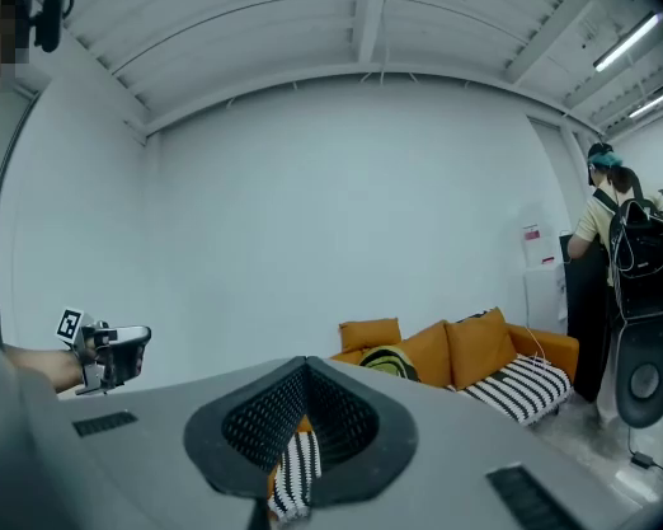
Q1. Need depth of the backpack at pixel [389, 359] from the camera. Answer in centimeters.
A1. 77.4 cm.

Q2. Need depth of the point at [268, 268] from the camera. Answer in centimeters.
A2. 111.8 cm.

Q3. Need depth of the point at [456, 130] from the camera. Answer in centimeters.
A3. 130.7 cm.

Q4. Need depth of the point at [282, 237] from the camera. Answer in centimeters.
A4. 114.5 cm.

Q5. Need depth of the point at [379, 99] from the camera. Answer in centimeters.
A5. 128.3 cm.

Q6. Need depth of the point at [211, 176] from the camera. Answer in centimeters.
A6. 114.4 cm.

